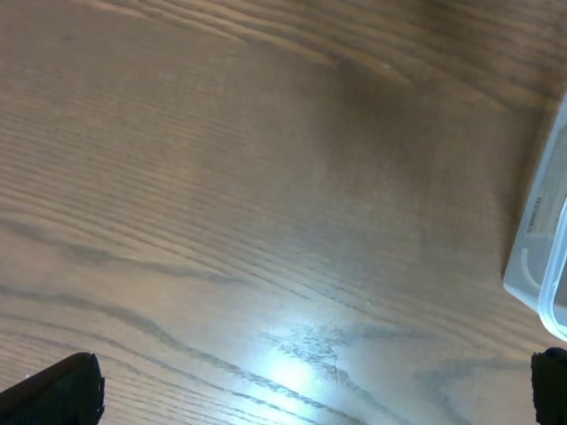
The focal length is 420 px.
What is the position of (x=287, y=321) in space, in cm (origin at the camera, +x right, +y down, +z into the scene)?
(0.4, 8.6, 33.0)

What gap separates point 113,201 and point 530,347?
1.135 ft

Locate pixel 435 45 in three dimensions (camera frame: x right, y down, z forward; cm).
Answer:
(11.7, -12.9, 31.6)

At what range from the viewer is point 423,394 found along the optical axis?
0.311 metres

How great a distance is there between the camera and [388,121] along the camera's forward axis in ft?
1.051

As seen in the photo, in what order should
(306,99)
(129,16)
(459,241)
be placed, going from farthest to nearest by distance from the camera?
1. (129,16)
2. (306,99)
3. (459,241)

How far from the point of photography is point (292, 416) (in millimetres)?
327

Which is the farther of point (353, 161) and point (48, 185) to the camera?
point (48, 185)

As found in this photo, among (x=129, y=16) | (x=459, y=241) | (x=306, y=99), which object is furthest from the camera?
(x=129, y=16)

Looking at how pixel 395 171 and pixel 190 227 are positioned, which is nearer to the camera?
pixel 395 171

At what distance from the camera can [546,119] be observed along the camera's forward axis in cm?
30.0

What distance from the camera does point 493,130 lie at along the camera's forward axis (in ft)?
1.006

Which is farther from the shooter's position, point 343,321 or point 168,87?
point 168,87

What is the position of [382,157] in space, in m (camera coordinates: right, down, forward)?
(0.077, -0.043, 0.321)

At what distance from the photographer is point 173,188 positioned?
0.348 metres

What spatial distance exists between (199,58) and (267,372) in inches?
10.02

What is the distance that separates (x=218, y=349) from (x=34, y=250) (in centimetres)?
17.2

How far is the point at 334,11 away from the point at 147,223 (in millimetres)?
224

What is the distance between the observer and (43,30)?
1.214 ft

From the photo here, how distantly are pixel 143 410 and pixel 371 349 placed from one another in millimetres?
190

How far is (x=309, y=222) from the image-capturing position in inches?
12.95

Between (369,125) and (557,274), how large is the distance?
6.75 inches

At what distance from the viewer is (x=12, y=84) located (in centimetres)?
37.3
